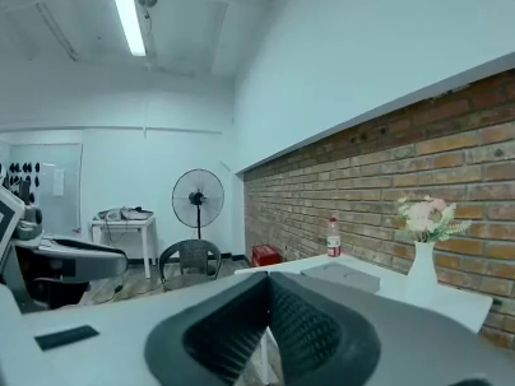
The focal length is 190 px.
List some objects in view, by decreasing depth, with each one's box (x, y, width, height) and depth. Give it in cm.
black standing fan: [172, 169, 52, 70]; 236.8 cm
white side table: [89, 215, 69, 64]; 179.4 cm
red box: [251, 245, 31, 23]; 165.6 cm
black chair: [158, 239, 64, 51]; 158.2 cm
plastic bottle: [326, 217, 14, 40]; 86.9 cm
gray flat box: [301, 262, 79, 31]; 65.1 cm
white flower vase: [403, 242, 36, 61]; 41.7 cm

